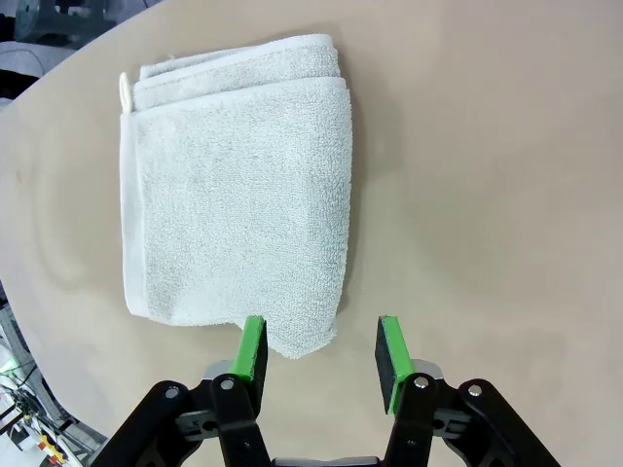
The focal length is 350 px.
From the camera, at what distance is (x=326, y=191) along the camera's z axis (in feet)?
0.695

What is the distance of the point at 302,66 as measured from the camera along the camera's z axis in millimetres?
193

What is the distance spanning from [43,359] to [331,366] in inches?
25.11

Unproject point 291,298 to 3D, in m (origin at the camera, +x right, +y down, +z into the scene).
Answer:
(-0.015, 0.038, 0.237)

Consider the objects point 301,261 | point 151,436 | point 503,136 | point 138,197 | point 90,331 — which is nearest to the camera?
point 151,436

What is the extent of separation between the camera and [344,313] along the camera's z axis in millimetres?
244

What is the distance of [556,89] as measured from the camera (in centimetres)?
14.9

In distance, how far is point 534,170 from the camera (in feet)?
0.556

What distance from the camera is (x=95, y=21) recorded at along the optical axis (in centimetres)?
112.0

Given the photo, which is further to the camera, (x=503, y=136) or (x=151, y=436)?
(x=503, y=136)

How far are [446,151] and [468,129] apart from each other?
0.018 m

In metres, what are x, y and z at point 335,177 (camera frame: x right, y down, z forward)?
(0.013, -0.038, 0.208)

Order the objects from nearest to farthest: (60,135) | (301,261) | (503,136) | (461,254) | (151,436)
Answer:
(151,436) < (503,136) < (461,254) < (301,261) < (60,135)

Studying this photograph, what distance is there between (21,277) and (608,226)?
726 millimetres

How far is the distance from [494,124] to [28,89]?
0.475 metres

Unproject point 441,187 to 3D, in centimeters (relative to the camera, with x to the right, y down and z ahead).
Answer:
(7.4, -3.1, 19.2)

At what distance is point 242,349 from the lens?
0.120m

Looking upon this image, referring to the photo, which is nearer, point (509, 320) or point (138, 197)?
point (509, 320)

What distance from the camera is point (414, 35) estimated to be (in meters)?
0.168

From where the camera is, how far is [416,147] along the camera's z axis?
0.190 meters

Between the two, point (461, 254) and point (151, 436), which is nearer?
point (151, 436)

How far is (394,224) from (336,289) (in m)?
0.056

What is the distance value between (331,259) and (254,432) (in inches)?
5.79
